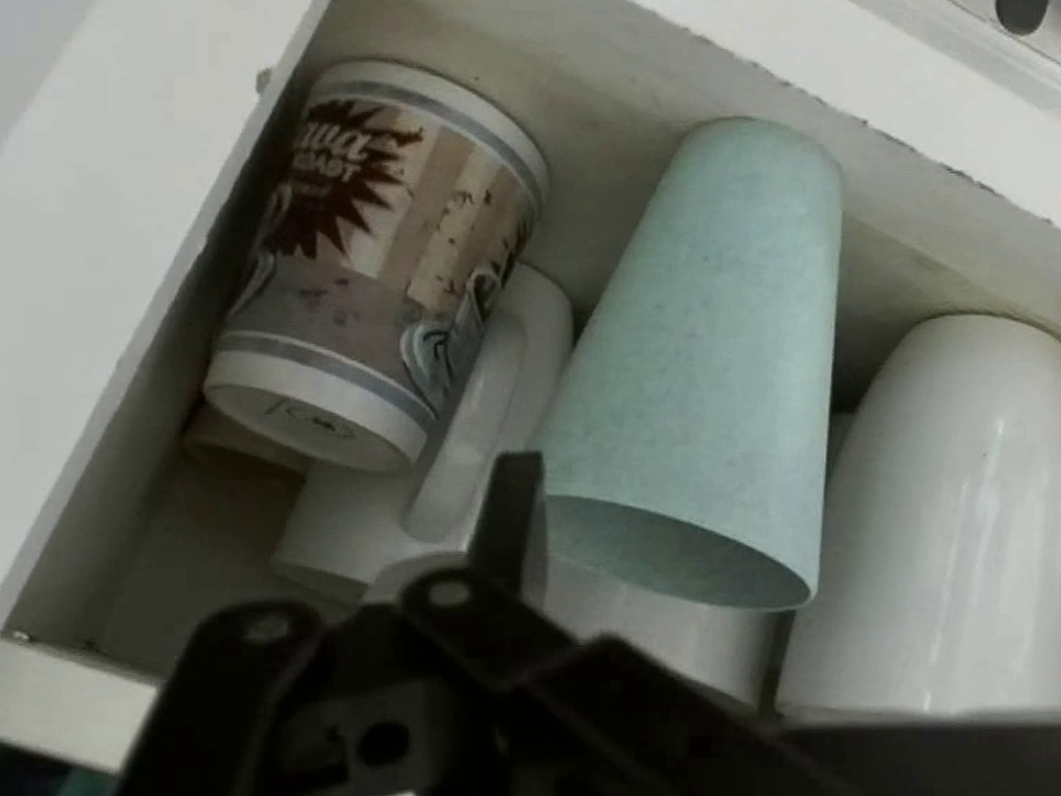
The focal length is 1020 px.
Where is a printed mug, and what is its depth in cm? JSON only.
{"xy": [384, 260], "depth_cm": 30.8}
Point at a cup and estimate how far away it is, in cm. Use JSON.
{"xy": [704, 372], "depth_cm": 25.7}
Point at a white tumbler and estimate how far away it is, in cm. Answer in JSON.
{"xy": [958, 510], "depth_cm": 33.2}
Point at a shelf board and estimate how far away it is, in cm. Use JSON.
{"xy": [623, 63], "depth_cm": 29.7}
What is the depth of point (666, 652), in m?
0.350
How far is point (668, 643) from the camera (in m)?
0.351
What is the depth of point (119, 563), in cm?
42.5
